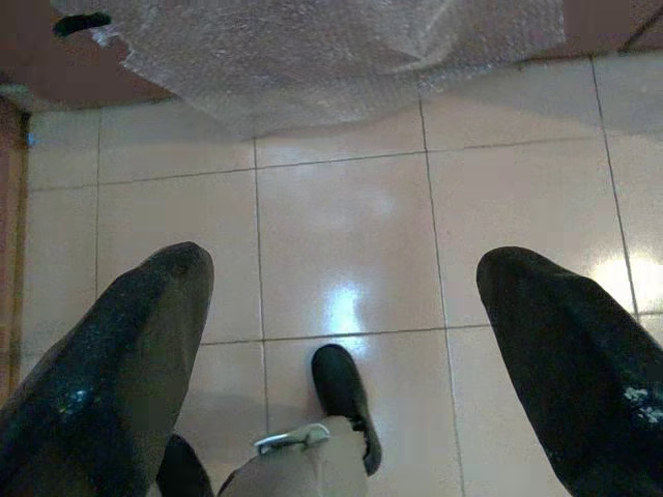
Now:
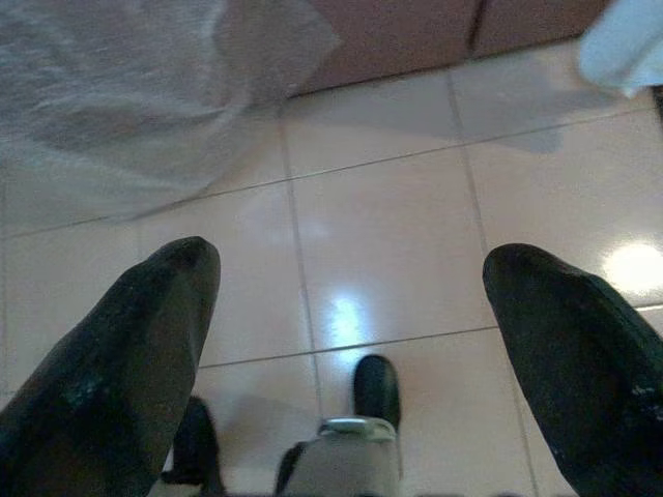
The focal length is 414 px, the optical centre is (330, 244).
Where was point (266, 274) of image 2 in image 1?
[398, 245]
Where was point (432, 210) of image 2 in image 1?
[571, 197]
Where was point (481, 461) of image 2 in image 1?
hidden
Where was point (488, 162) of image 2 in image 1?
[628, 154]
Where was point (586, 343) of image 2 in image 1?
on the gripper
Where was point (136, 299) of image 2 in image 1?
on the gripper
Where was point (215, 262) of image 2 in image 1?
on the gripper
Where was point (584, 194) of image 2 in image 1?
out of view
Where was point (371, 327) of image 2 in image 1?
hidden
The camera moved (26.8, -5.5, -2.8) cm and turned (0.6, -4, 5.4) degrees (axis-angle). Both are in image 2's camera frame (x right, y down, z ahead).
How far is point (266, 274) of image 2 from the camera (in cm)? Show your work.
In image 1: (398, 245)
Lens distortion: small
With the camera's turn undone = (398, 245) rotated by (-0.6, 4, -5.4) degrees = (428, 242)
Parallax in x = 428 - 266 = 162 px
Pixels from centre = 428 - 330 = 98 px
Depth = (focal length × move right - pixels from centre × move ahead) / parallax = (414 × 26.8 - 98 × (-2.8)) / 162 = (11095.2 - (-274.4)) / 162 = 11369.6 / 162 = 70.2 cm
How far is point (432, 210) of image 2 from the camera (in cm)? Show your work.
In image 1: (571, 197)
Lens distortion: small
With the camera's turn undone = (571, 197) rotated by (-0.6, 4, -5.4) degrees = (605, 175)
Parallax in x = 605 - 432 = 173 px
Pixels from centre = 605 - 330 = 275 px
Depth = (focal length × move right - pixels from centre × move ahead) / parallax = (414 × 26.8 - 275 × (-2.8)) / 173 = (11095.2 - (-770)) / 173 = 11865.2 / 173 = 68.6 cm
